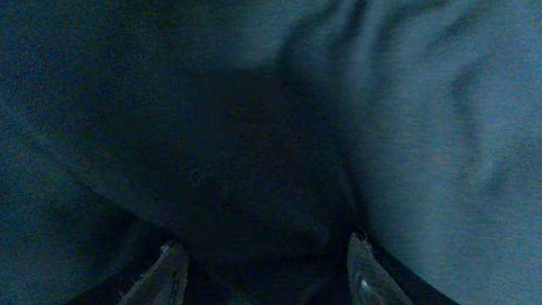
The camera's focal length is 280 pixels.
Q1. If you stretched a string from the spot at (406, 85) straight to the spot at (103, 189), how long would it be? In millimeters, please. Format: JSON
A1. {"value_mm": 110}

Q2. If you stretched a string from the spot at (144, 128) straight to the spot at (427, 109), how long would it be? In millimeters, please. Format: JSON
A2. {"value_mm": 100}

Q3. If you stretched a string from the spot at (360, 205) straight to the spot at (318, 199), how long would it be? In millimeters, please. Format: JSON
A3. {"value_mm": 15}

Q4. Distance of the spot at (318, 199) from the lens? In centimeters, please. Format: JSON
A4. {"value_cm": 10}

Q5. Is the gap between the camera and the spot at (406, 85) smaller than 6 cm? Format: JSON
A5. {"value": false}

